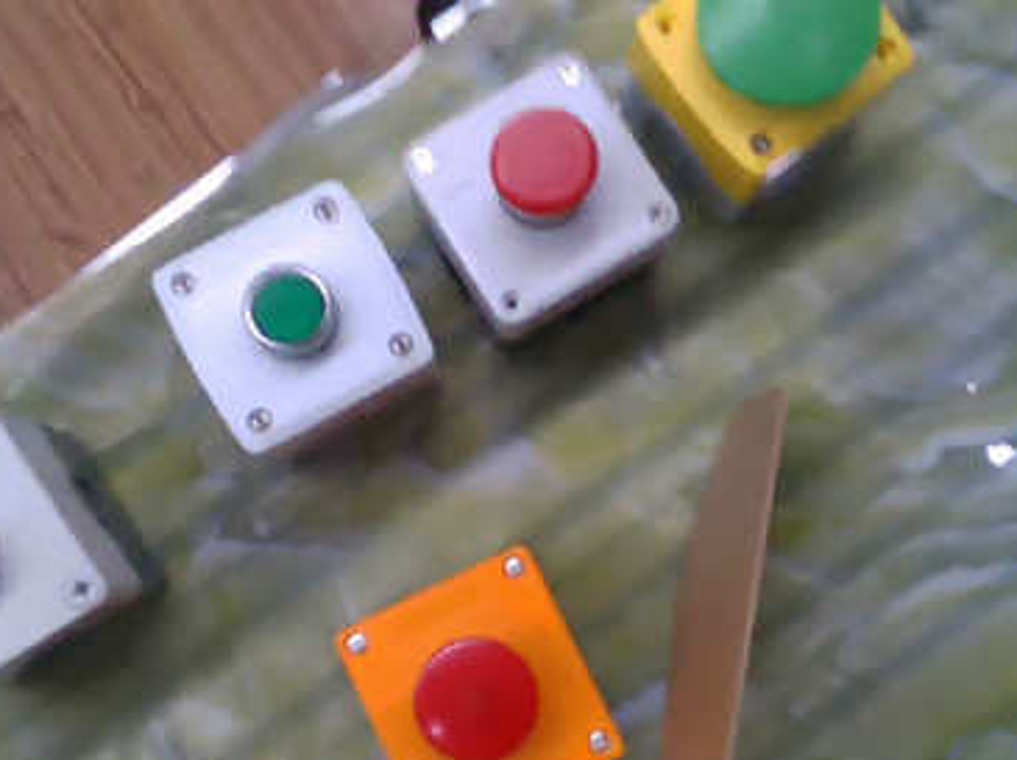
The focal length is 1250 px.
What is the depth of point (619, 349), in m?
0.486
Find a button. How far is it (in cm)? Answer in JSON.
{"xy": [477, 694], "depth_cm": 39.1}
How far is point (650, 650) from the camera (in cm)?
47.9
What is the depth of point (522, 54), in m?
0.495
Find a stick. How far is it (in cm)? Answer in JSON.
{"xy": [711, 669], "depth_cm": 39.8}
